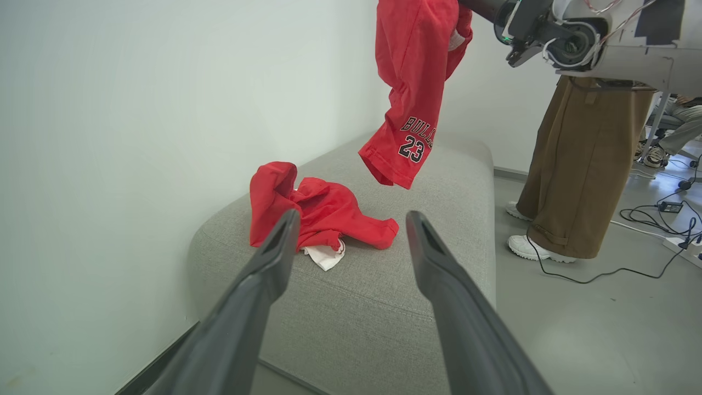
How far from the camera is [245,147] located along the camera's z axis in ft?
2.10

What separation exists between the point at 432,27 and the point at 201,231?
0.48 metres

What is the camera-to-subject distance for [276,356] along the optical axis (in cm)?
46.9

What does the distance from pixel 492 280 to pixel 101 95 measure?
0.66m

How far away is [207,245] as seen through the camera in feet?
1.54

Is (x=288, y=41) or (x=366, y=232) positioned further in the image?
(x=288, y=41)

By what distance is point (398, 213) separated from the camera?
51.9 cm

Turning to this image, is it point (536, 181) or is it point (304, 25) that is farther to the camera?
point (536, 181)

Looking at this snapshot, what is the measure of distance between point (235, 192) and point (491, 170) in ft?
2.63

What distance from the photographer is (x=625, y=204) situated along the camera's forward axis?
1.50 meters

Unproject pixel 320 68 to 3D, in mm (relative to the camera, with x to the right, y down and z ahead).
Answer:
(-100, -445, 840)

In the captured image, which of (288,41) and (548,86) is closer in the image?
(288,41)

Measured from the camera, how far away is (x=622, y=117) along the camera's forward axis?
69.0 centimetres

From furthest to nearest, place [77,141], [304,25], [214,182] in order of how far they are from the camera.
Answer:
[304,25]
[214,182]
[77,141]

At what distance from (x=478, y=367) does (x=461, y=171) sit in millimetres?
771

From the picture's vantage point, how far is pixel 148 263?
48.6cm

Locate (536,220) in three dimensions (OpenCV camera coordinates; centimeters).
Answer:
(69.7, 4.1, 99.8)

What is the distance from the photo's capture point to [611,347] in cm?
69.4

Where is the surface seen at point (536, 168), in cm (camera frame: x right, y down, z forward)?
(73.4, -16.2, 104.7)

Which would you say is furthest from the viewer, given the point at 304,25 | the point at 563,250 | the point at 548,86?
the point at 548,86

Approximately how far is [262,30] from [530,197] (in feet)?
3.79

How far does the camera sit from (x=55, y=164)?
33.2 cm

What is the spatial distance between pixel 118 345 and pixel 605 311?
128.1cm
